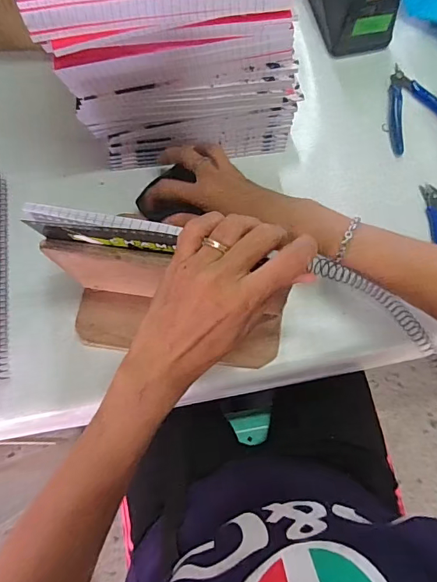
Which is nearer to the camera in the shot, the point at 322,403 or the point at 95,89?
the point at 95,89

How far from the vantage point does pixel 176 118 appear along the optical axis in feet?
1.346

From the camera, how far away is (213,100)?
1.267 ft

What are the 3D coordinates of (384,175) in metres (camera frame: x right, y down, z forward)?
(0.188, -0.132, 0.460)

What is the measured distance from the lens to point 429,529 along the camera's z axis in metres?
0.290

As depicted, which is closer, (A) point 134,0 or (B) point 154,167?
(A) point 134,0

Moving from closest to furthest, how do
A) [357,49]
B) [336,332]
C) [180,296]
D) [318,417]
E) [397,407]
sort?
[180,296]
[336,332]
[357,49]
[318,417]
[397,407]

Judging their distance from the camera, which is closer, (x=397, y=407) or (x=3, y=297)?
(x=3, y=297)

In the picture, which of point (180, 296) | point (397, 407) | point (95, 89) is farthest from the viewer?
point (397, 407)

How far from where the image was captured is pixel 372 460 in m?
0.553

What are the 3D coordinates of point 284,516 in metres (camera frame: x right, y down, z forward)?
(0.055, 0.184, 0.363)

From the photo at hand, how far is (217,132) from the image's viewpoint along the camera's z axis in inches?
17.23

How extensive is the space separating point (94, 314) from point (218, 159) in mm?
198

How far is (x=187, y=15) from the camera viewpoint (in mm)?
300

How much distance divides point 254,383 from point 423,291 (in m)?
0.186

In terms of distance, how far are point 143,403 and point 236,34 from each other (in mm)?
292

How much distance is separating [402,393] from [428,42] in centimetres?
86.3

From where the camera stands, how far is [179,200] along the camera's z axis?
0.396m

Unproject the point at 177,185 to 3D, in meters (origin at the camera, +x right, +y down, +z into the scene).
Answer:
(-0.039, -0.102, 0.395)

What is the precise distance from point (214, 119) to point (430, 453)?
3.508 ft

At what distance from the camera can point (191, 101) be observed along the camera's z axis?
385 mm

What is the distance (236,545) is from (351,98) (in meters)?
0.473

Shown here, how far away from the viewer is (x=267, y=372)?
417 mm
